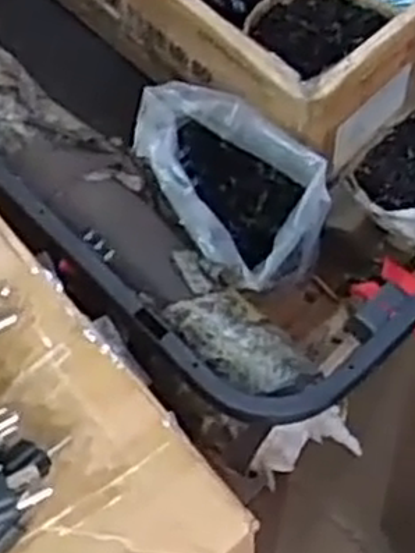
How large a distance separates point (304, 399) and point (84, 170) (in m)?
0.25

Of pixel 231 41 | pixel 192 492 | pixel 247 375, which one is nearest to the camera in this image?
pixel 192 492

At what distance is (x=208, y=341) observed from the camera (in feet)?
2.28

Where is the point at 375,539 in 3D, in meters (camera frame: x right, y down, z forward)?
(0.252, 0.395, 1.463)

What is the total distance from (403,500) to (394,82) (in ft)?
2.65

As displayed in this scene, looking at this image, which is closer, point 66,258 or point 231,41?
point 66,258

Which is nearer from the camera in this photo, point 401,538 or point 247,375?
point 247,375

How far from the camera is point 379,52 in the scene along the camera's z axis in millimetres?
814

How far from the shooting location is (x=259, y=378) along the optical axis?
2.257ft

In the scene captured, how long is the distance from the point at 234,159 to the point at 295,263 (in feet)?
0.38

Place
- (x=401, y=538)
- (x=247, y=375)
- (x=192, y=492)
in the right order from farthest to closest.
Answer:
(x=401, y=538)
(x=247, y=375)
(x=192, y=492)

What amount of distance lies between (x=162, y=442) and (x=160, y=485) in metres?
0.03

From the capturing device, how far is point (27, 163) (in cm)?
74.2

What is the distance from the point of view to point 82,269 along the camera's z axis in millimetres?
692

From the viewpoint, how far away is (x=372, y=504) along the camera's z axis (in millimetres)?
1477

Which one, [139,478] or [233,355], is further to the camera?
[233,355]

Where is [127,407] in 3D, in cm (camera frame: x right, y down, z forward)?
(-4.9, 8.1, 61.1)

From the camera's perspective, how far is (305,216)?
800mm

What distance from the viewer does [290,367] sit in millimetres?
693

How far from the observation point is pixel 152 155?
2.639ft

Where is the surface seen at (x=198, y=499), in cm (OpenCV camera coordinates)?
(-0.5, 13.3, 58.7)

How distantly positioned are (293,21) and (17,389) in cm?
49.0

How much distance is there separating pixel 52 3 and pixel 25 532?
0.65 m
